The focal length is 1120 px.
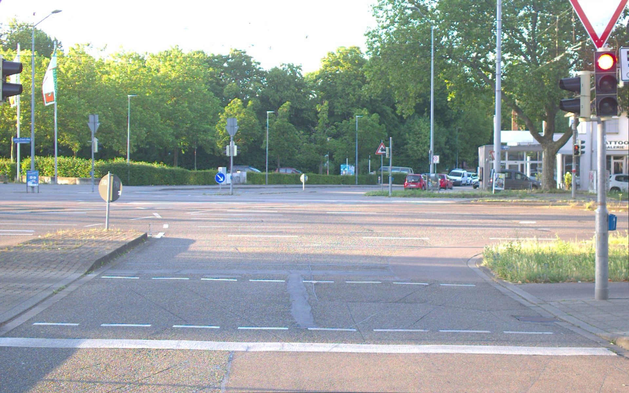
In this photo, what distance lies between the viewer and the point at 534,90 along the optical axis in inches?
2475

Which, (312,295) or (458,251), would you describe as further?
(458,251)

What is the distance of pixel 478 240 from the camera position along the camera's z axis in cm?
2502

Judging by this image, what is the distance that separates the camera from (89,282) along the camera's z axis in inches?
599

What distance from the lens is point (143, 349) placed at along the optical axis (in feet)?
32.7

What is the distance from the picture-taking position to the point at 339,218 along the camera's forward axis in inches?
1242

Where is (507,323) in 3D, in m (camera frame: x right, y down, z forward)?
(2.16, 1.45, 12.48)

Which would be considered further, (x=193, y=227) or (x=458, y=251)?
(x=193, y=227)

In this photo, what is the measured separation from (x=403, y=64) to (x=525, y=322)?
57215 millimetres

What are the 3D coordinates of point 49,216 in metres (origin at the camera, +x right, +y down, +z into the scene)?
(-7.04, 0.64, 30.11)

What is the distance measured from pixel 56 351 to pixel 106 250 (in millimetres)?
9360

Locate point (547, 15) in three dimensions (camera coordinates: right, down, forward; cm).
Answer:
(1404, -1050, 6716)

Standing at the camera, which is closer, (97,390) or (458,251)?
(97,390)

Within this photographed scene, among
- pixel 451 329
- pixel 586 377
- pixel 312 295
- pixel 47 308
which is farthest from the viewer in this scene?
pixel 312 295

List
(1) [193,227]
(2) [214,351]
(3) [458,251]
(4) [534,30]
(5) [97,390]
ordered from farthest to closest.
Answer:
1. (4) [534,30]
2. (1) [193,227]
3. (3) [458,251]
4. (2) [214,351]
5. (5) [97,390]

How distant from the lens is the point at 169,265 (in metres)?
18.0

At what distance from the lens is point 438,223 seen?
98.5 feet

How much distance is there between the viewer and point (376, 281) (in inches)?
643

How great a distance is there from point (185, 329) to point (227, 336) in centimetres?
57

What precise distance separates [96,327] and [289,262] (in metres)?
7.92

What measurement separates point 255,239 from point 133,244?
151 inches

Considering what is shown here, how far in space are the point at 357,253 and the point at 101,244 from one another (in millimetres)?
4754

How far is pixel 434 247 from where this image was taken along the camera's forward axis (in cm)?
2363
